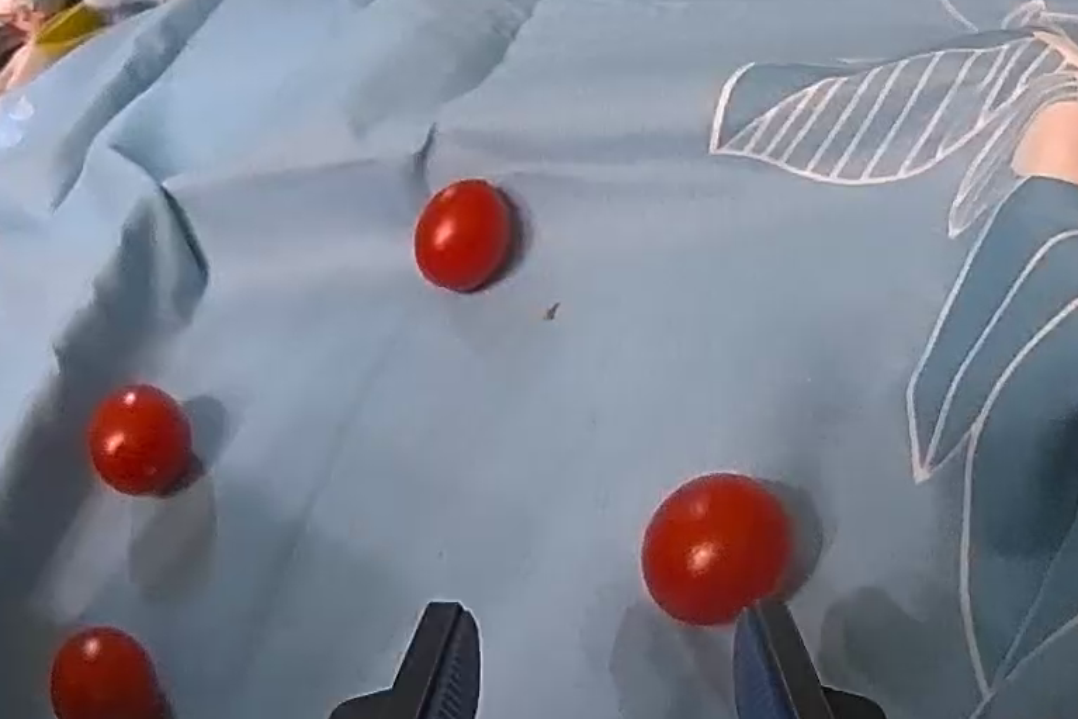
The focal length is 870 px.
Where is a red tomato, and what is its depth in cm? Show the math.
Location: (716, 543)
Opposite edges: (647, 589), (782, 506)
Size in the image = sqrt((782 - 647)^2 + (589 - 506)^2) = 158 px
Actual size: about 2.9 cm
Distance = focal length * actual size / size in the image = 870 * 2.9 / 158 = 16.0 cm
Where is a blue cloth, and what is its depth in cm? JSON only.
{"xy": [950, 156], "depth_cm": 19.7}
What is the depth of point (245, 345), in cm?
25.1
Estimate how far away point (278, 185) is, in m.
0.254
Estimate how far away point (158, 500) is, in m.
0.223
